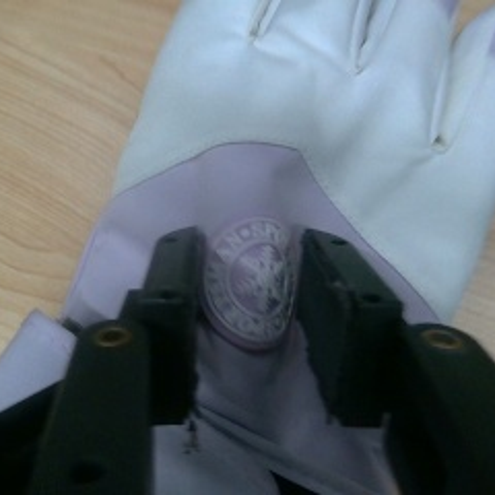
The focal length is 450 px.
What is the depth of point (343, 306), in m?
0.077
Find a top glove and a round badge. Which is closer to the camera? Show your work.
Top glove: at (326, 106), depth ≈ 14.3 cm
Round badge: at (248, 289), depth ≈ 10.3 cm
Comparison: 10.3 < 14.3
Closer: round badge
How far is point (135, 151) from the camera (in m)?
0.153
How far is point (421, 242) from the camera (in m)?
0.134
